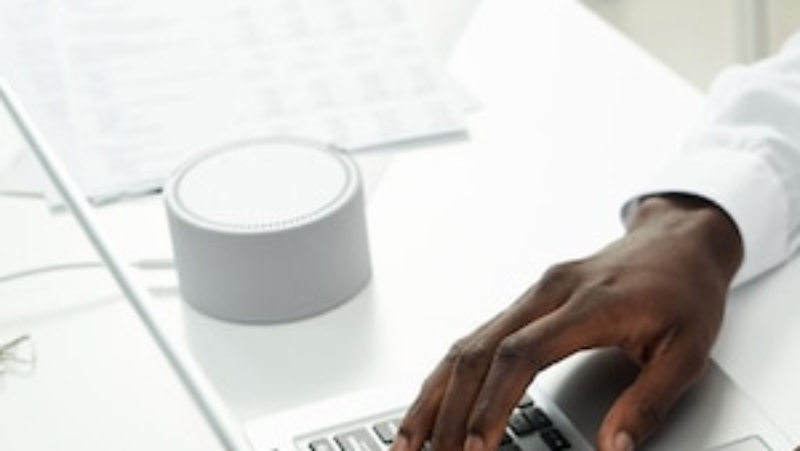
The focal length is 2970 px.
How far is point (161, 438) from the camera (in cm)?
126.9
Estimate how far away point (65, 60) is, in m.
1.54
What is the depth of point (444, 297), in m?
1.38
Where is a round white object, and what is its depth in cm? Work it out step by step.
Location: (268, 230)
Opposite edges: (169, 228), (366, 233)
Span in pixels = √((366 - 169)² + (233 - 228)²) = 197 px
Physical span ≈ 8.9 cm
Distance = focal length · physical span / span in pixels = 2970 · 8.9 / 197 = 134.2 cm
